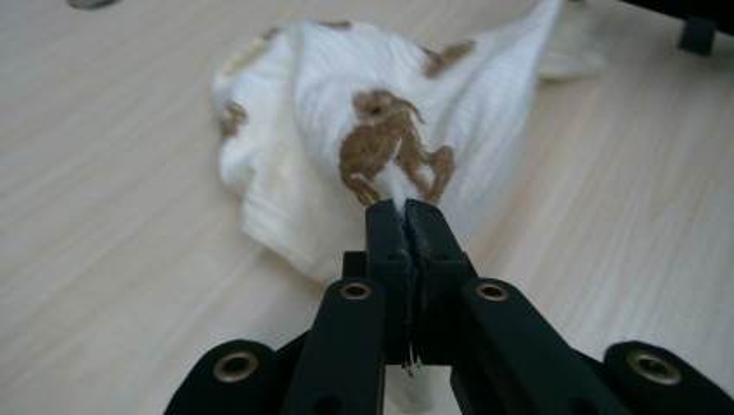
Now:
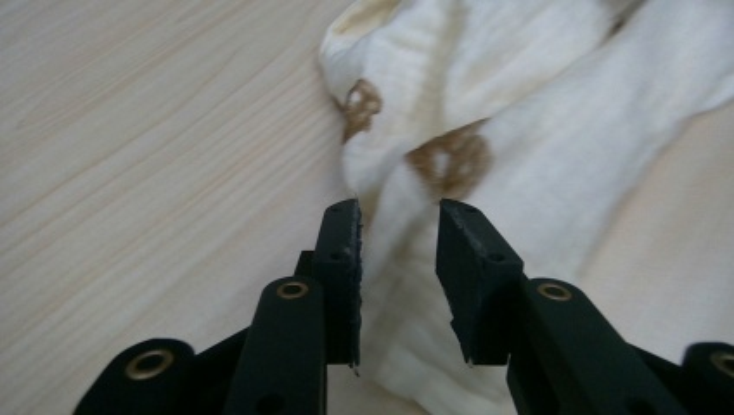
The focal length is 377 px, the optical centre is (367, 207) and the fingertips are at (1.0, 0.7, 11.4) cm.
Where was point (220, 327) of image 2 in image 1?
[131, 290]
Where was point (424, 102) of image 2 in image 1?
[285, 114]
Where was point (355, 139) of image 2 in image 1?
[228, 143]
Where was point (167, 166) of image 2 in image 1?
[88, 181]
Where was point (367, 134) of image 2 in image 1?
[237, 139]
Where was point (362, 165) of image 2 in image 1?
[234, 160]
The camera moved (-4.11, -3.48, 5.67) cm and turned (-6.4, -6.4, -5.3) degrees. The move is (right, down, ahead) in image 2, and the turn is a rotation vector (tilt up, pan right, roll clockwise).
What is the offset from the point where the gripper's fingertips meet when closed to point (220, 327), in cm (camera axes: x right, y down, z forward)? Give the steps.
Same point in image 1: (131, 290)
Lens distortion: small
Without the rotation = (131, 290) rotated by (6.4, 6.4, 5.3) degrees = (185, 225)
Disparity in y = 225 - 327 = -102 px
Pixels from centre = 225 - 207 = 18 px
Depth = (focal length * move down - pixels from centre * move ahead) / disparity = (377 * (-3.48) - 18 * 5.67) / (-102) = (-1311.96 - 102.06) / (-102) = -1414.02 / (-102) = 13.9 cm
Right of the camera = (x - centre x) * depth / focal length = (220 - 367) * 13.9 / 377 = -5.4 cm
Down from the camera = (y - centre y) * depth / focal length = (327 - 207) * 13.9 / 377 = 4.4 cm
Offset = (right, down, depth) - fingertips = (-5.4, 4.4, 13.9) - (1.0, 0.7, 11.4) = (-6.4, 3.7, 2.5) cm
Would closing now pinch that exact spot? no
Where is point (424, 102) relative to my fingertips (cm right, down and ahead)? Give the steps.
Same point in image 1: (285, 114)
Lens distortion: small
Without the rotation = (285, 114) rotated by (6.4, 6.4, 5.3) degrees = (337, 64)
Disparity in x = 337 - 424 = -87 px
Pixels from centre = 337 - 367 = -30 px
Depth = (focal length * move right - pixels from centre * move ahead) / disparity = (377 * (-4.11) - (-30) * 5.67) / (-87) = (-1549.47 - (-170.1)) / (-87) = -1379.37 / (-87) = 15.9 cm
Right of the camera = (x - centre x) * depth / focal length = (424 - 367) * 15.9 / 377 = 2.4 cm
Down from the camera = (y - centre y) * depth / focal length = (102 - 207) * 15.9 / 377 = -4.4 cm
Offset = (right, down, depth) - fingertips = (2.4, -4.4, 15.9) - (1.0, 0.7, 11.4) = (1.4, -5.1, 4.5) cm
Would closing now pinch that exact spot? no
